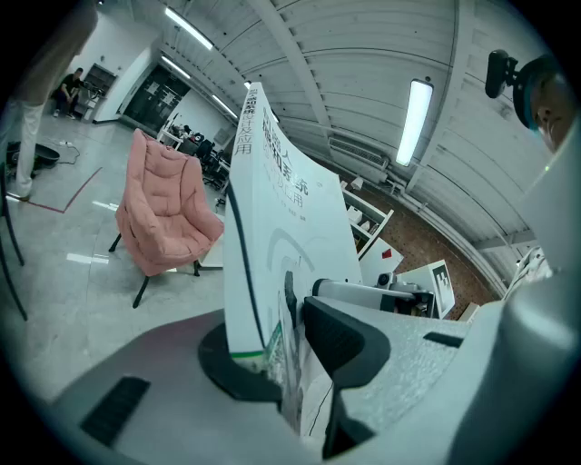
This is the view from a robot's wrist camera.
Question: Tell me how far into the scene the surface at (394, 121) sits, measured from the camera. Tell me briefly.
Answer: Estimated at 1.35 meters.

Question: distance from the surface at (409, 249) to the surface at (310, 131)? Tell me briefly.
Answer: approx 3.64 meters

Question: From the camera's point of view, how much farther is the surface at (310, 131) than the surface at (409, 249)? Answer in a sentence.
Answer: My estimate is 0.80 meters.

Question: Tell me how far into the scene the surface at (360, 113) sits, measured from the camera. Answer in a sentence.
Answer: The surface at (360, 113) sits about 1.65 meters away.

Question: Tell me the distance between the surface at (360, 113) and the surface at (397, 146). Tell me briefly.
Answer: roughly 0.81 meters

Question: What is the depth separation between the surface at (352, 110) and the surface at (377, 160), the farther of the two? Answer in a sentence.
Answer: The surface at (377, 160) is 0.41 meters farther back.

